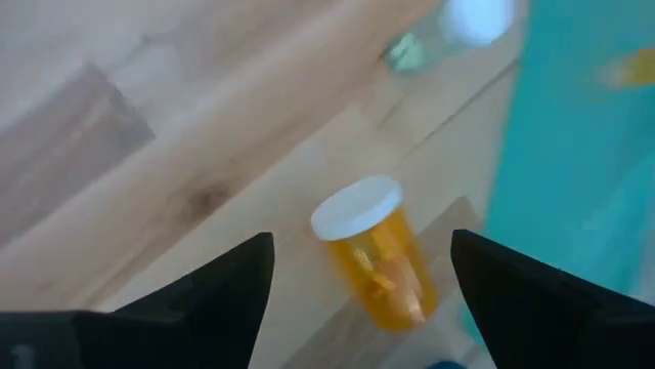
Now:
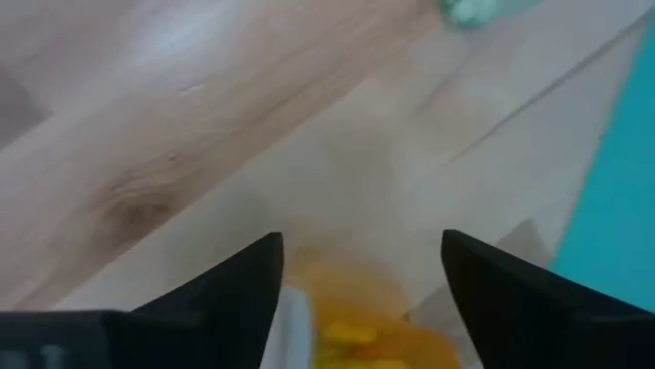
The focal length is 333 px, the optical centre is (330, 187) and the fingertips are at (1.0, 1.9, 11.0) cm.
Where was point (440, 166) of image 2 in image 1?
[397, 161]
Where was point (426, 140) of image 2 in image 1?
[386, 145]
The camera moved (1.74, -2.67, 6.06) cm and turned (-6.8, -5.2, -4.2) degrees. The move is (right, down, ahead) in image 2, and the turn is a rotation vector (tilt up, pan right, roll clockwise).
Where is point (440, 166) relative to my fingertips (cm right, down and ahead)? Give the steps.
Match in image 1: (397, 161)
Lens distortion: small
Without the rotation = (397, 161) rotated by (6.8, 5.2, 4.2) degrees = (434, 126)
Disparity in y = 126 - 166 = -40 px
Pixels from centre = 126 - 187 = -61 px
Depth = (focal length * move down - pixels from centre * move ahead) / disparity = (333 * (-2.67) - (-61) * 6.06) / (-40) = (-889.11 - (-369.66)) / (-40) = -519.45 / (-40) = 13.0 cm
Right of the camera = (x - centre x) * depth / focal length = (440 - 330) * 13.0 / 333 = 4.3 cm
Down from the camera = (y - centre y) * depth / focal length = (166 - 187) * 13.0 / 333 = -0.8 cm
From the fingertips = (right, down, depth) - fingertips = (4.3, -0.8, 13.0) - (1.0, 1.9, 11.0) = (3.3, -2.7, 2.0) cm
Would closing now pinch that exact spot? no
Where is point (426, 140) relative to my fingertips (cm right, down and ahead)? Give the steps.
Match in image 1: (386, 145)
Lens distortion: small
Without the rotation = (386, 145) rotated by (6.8, 5.2, 4.2) degrees = (424, 108)
Disparity in y = 108 - 140 = -32 px
Pixels from centre = 108 - 187 = -79 px
Depth = (focal length * move down - pixels from centre * move ahead) / disparity = (333 * (-2.67) - (-79) * 6.06) / (-32) = (-889.11 - (-478.74)) / (-32) = -410.37 / (-32) = 12.8 cm
Right of the camera = (x - centre x) * depth / focal length = (426 - 330) * 12.8 / 333 = 3.7 cm
Down from the camera = (y - centre y) * depth / focal length = (140 - 187) * 12.8 / 333 = -1.8 cm
From the fingertips = (right, down, depth) - fingertips = (3.7, -1.8, 12.8) - (1.0, 1.9, 11.0) = (2.7, -3.7, 1.8) cm
Would closing now pinch that exact spot? no
